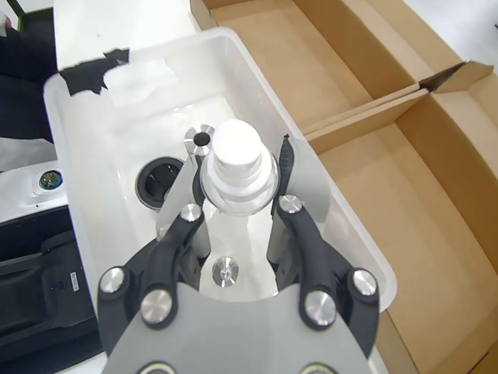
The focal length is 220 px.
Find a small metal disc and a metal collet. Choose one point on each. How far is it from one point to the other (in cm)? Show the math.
Small metal disc: at (225, 270), depth ≈ 23.6 cm
Metal collet: at (199, 138), depth ≈ 23.7 cm
Gap in the image plane ≈ 14.6 cm
Depth gap = 23.7 - 23.6 = 0.1 cm
Total distance = √(gap in the image plane² + depth gap²) = √(14.6² + 0.1²) = 14.6 cm
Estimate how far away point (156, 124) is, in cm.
29.4
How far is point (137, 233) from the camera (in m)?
0.240
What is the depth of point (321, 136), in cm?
23.6
